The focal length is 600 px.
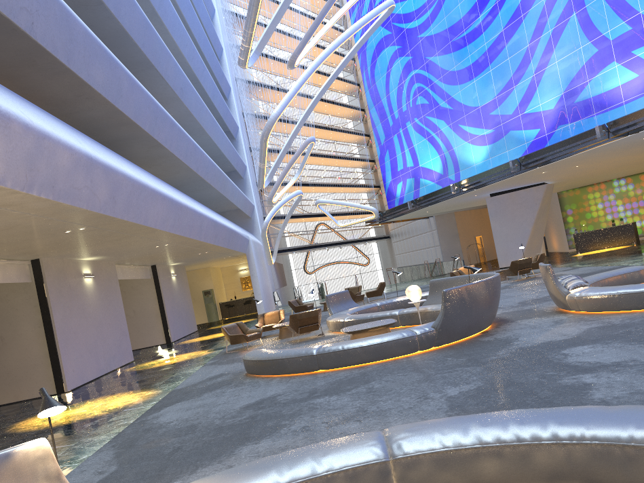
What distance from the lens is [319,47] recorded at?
182 feet

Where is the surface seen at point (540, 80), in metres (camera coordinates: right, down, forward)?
(9.05, -6.66, 25.18)

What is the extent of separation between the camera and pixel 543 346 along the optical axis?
8.64 m

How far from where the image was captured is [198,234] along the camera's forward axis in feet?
61.8

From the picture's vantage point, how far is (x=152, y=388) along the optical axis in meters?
12.6

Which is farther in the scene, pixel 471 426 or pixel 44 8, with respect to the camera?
pixel 44 8

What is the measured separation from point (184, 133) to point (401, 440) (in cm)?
1594

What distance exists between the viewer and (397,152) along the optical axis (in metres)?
38.6

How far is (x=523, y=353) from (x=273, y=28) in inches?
586

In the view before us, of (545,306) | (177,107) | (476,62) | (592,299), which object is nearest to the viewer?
(592,299)

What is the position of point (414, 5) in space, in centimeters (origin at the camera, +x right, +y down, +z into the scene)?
(508, -1296, 3367)

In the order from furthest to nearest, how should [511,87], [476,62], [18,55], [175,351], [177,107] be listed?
[476,62] > [511,87] > [177,107] > [175,351] > [18,55]

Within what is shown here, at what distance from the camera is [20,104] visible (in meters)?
8.08

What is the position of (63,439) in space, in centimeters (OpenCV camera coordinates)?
(-389, 298, 895)

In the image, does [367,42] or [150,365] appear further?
[367,42]

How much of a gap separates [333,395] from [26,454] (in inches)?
193

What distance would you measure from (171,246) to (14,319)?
5.42m

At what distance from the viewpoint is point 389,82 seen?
125 ft

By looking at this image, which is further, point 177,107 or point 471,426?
point 177,107

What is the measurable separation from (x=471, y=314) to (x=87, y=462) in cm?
663

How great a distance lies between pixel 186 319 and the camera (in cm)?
2911

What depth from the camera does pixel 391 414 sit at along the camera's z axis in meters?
6.57

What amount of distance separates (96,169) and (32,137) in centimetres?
218
